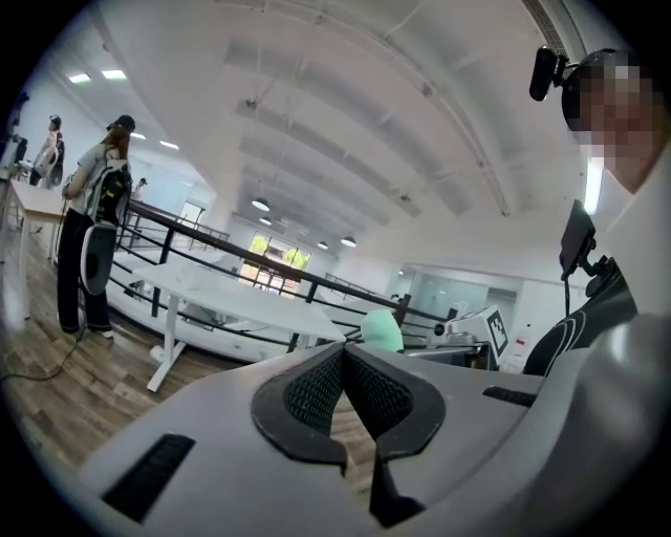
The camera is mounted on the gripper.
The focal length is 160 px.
Query: Could you work out the distance between the spot at pixel (295, 396) and the point at (382, 330) (m)? Answer in JSON.
Result: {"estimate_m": 0.11}
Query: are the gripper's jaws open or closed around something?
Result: open, holding nothing
Query: How much distance separates the camera from the spot at pixel (295, 396) (m)? Answer in JSON.
Result: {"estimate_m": 0.06}
Query: Is the spot at pixel (324, 131) in front of the spot at pixel (289, 155), as seen from the camera? Answer in JSON.
Result: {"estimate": true}
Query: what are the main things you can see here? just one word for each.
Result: gripper, table, railing, people, floor, ceiling, lights
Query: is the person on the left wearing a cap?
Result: yes, they have a dark cap on.
Query: Give me the range from the camera to the point at (382, 330). Answer in m. Answer in JSON.
Result: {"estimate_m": 0.15}
